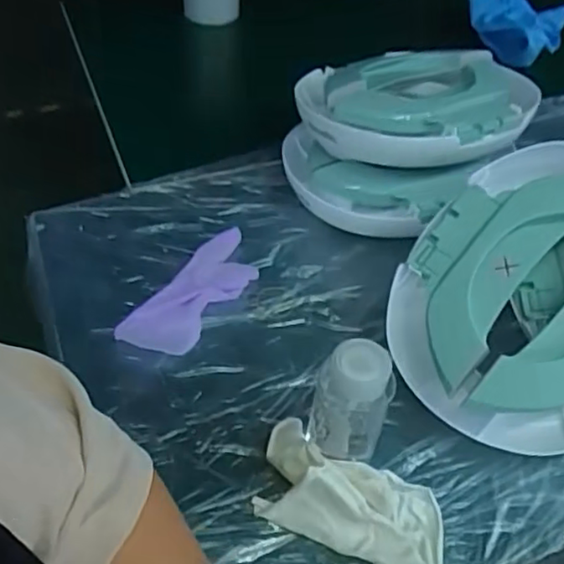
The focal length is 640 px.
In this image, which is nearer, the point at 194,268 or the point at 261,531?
the point at 261,531

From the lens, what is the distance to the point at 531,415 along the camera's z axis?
23.41 inches

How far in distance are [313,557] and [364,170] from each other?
41.9 cm

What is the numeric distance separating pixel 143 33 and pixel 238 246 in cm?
81.8

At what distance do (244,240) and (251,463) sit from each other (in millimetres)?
286

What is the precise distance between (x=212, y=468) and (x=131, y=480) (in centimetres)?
20.7

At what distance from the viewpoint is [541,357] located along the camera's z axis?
55.7 cm

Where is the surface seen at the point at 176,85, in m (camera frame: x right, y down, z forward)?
(-0.238, -0.443, 1.445)

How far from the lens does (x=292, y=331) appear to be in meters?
0.677

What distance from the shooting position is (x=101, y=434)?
0.373 m

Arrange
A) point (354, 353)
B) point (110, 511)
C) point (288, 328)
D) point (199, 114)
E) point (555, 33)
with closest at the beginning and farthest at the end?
point (110, 511) → point (354, 353) → point (288, 328) → point (555, 33) → point (199, 114)

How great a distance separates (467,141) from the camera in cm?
68.0

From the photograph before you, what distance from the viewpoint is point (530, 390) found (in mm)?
556

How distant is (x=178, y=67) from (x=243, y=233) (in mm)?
770

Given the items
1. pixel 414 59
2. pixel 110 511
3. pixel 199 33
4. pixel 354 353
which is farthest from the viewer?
pixel 199 33

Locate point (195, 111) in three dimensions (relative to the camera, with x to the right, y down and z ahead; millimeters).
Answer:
(-199, -393, 1477)

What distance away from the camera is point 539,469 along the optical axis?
58.2cm

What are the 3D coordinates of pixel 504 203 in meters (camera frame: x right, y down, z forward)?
(0.206, -0.073, 0.608)

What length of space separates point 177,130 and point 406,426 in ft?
3.727

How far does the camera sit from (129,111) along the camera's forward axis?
61.59 inches

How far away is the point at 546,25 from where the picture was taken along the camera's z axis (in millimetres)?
1018

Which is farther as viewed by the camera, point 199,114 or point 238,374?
point 199,114

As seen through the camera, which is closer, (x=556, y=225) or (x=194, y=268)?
(x=556, y=225)
